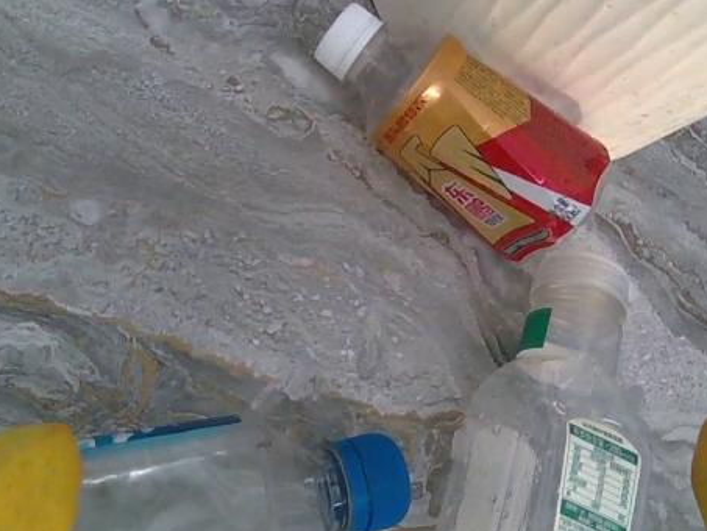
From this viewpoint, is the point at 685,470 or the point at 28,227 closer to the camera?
the point at 28,227

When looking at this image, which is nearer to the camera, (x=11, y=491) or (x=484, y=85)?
(x=11, y=491)

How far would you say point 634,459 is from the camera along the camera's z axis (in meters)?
0.215

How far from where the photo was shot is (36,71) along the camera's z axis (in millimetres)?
237

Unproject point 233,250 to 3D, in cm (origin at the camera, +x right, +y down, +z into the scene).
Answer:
(-4.8, -0.6, 24.6)

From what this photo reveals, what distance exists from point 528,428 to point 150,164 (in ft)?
0.569

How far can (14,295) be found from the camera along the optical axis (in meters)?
0.213

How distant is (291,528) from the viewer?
0.737 feet

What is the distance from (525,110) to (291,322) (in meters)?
0.129

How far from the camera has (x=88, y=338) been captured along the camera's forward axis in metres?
0.218

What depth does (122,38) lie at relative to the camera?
0.254 meters

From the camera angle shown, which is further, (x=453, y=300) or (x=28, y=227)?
(x=453, y=300)

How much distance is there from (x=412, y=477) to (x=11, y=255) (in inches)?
6.68

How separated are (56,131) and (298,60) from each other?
0.111 metres

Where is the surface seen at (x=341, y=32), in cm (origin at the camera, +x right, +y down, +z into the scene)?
(-0.5, -9.6, 24.7)

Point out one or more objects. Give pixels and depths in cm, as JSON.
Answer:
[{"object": "blue-capped bottle", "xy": [234, 520], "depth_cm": 21.9}]

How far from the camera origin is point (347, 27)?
0.809ft

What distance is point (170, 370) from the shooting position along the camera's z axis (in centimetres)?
22.5
